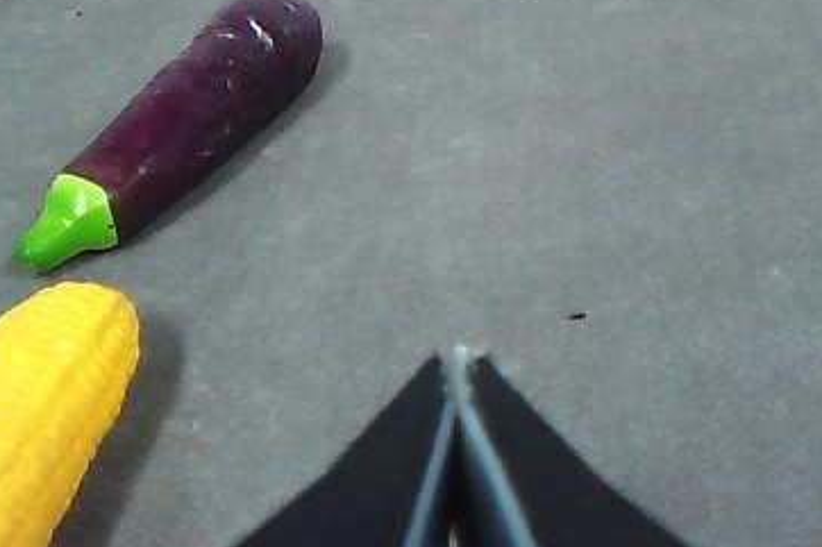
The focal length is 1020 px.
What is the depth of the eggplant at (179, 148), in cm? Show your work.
Actual span: about 3.6 cm
Endpoints: (132, 102), (206, 175)
Span in pixels = sqrt((206 - 132)^2 + (175 - 102)^2) = 104 px
Distance from the camera = focal length * actual span / span in pixels = 1020 * 3.6 / 104 = 35.3 cm
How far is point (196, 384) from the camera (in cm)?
29.5
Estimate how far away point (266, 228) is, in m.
0.36
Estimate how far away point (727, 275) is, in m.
0.33
